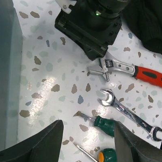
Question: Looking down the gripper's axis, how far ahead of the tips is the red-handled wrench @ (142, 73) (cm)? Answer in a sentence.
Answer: The fingertips would come level with the red-handled wrench @ (142, 73) after a forward move of 21.2 centimetres.

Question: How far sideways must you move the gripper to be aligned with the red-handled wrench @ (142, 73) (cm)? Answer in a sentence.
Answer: With respect to the gripper tips, the lateral displacement of the red-handled wrench @ (142, 73) is 11.9 centimetres to the right.

